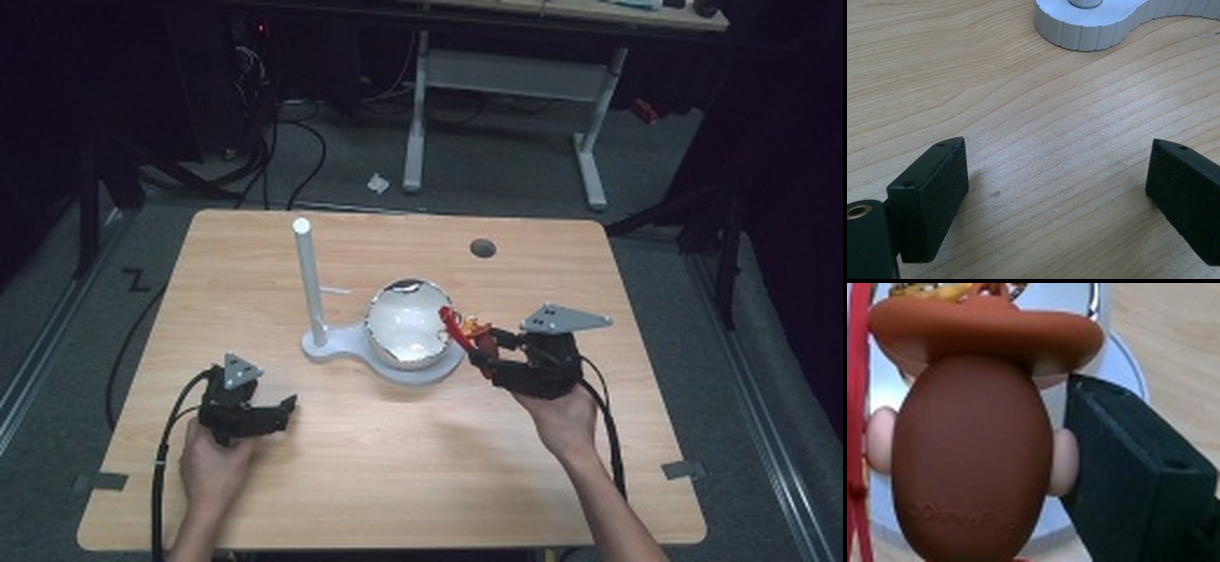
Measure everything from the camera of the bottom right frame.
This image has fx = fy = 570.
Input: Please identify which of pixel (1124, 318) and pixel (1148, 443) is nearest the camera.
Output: Pixel (1148, 443)
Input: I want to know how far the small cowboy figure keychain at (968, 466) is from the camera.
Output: Around 0.08 meters
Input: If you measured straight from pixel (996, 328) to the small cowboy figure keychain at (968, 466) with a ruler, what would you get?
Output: Around 0.02 meters
